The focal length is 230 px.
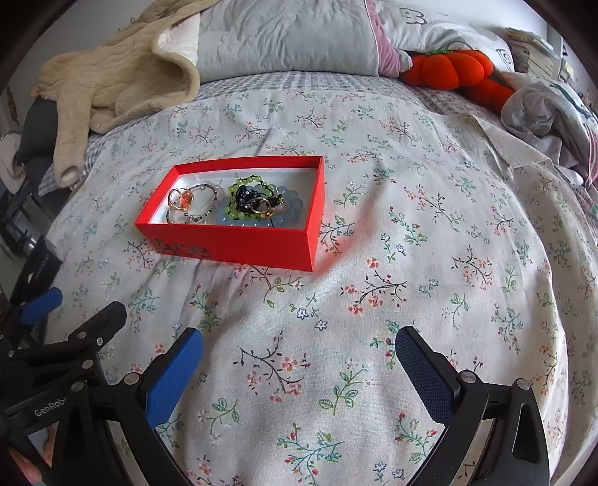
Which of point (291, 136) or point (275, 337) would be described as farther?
point (291, 136)

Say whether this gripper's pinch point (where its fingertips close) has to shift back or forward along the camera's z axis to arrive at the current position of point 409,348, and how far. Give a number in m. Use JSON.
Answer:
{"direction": "back", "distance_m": 0.041}

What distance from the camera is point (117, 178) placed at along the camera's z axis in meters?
0.331

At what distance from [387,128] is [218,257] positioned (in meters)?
0.358

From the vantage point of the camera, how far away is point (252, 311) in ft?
0.590

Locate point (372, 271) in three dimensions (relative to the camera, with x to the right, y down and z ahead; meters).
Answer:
(0.064, 0.007, 0.198)

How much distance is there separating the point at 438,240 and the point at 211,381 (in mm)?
250

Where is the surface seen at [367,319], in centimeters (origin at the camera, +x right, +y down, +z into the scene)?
(5.5, 4.5, 17.7)

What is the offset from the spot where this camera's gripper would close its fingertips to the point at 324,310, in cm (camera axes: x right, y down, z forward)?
(1.9, 0.2, 5.6)

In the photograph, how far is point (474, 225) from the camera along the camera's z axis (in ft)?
0.718

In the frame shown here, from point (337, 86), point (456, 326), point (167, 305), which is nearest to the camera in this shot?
point (456, 326)

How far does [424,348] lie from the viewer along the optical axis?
0.080 m

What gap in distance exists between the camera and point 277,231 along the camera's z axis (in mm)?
158

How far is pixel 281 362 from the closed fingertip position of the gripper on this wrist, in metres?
0.053

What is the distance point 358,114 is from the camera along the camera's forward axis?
34.8 centimetres

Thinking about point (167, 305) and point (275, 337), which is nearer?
point (275, 337)

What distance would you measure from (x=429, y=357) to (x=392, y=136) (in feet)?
1.259

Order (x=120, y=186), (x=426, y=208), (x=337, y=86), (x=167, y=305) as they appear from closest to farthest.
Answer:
(x=167, y=305) → (x=426, y=208) → (x=120, y=186) → (x=337, y=86)

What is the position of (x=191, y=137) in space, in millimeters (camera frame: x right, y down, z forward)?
(-226, -262, 388)

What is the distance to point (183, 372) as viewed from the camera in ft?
0.261

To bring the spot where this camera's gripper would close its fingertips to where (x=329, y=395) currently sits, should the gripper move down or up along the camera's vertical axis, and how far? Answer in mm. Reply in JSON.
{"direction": "down", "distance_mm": 57}

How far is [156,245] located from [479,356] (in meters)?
0.339

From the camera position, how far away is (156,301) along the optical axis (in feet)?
0.658

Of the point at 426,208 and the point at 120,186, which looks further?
the point at 120,186

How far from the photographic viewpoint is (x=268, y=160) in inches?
8.25

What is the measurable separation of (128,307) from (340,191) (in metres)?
0.271

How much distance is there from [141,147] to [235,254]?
0.475m
